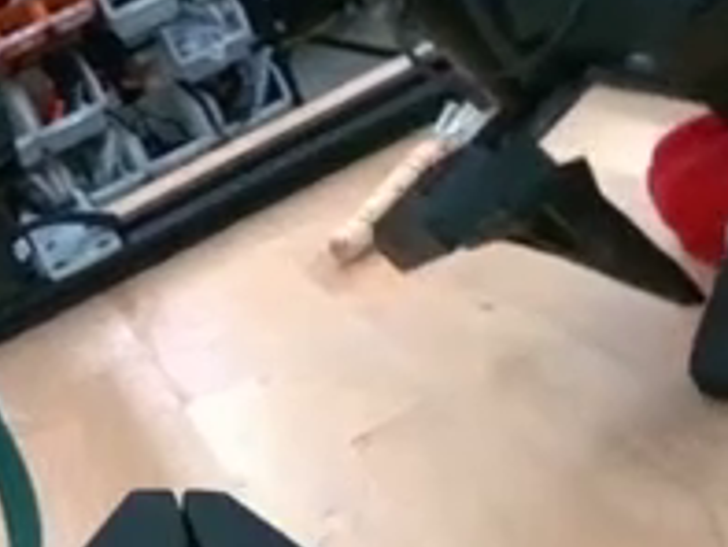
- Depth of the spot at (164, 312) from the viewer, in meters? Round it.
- 0.68 metres.
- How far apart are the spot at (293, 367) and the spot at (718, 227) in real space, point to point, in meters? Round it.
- approx 0.19 metres
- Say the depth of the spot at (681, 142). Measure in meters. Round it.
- Around 0.48 metres.
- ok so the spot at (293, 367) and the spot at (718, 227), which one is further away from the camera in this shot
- The spot at (293, 367) is the more distant one.
